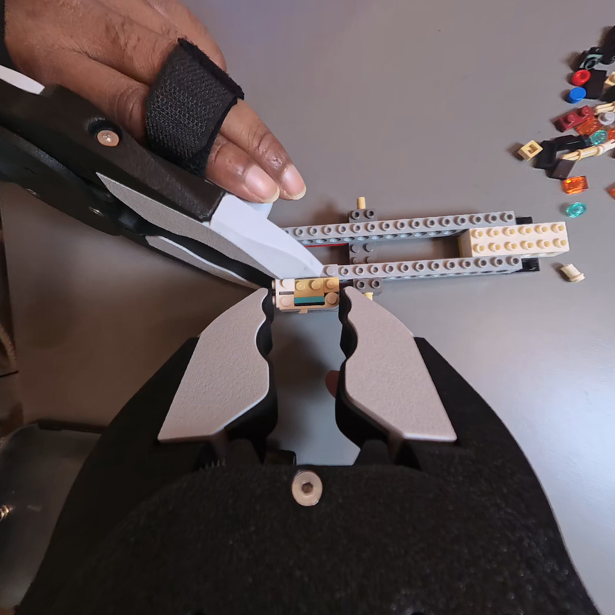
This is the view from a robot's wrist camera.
Work out which of the grey desk located at [432, 100] and the small tan-and-teal brick sub-assembly located at [307, 295] is closer to the camera.

The small tan-and-teal brick sub-assembly

What's the distance from my viewpoint to point [213, 349]?

0.088 m

How long would a straight line from the grey desk located at [432, 100] to the small tan-and-teal brick sub-assembly located at [307, 295] be?

0.156 m

What's the depth of point [475, 342] in this frame?

0.148 m

Would you say point [458, 485] or point [328, 313] is farther from the camera?

Point [328, 313]

What's the z-distance of point [222, 282] from the camera?

0.178 m

Could you estimate how far point [277, 461] is from the camera?

0.150 m

